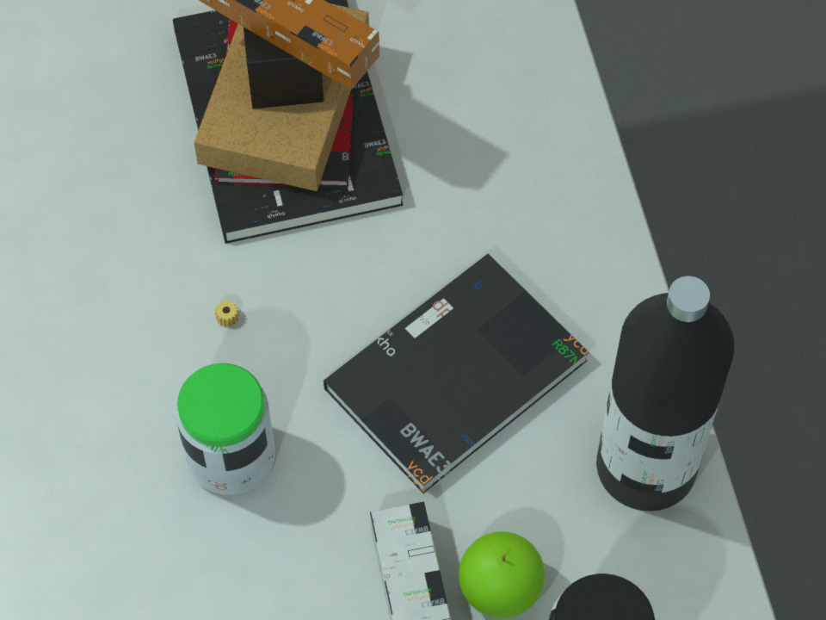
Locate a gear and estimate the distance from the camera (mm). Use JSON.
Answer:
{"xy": [226, 313], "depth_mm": 1841}

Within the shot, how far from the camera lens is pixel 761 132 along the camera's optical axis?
2.832 m

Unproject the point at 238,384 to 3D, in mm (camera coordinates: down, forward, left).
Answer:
(62, 1698, 144)

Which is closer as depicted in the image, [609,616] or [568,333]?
[609,616]

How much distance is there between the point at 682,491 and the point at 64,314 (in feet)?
1.888

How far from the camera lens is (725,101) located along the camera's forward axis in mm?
2856

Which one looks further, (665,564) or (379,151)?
(379,151)

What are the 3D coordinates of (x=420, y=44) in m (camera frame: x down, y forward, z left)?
(-0.258, 1.996, -0.007)

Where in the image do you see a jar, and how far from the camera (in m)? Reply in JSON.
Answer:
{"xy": [225, 429], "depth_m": 1.679}

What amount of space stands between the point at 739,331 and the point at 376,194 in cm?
92.7

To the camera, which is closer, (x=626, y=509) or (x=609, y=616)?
(x=609, y=616)

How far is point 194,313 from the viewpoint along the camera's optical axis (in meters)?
1.857

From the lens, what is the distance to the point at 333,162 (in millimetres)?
1896

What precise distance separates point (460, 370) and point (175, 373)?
0.254 meters

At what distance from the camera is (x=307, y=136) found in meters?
1.865

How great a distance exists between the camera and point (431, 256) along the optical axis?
188.5 centimetres

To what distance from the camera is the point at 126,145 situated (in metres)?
1.941

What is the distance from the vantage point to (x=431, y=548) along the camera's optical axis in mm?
1709

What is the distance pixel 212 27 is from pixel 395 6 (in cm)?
18.1
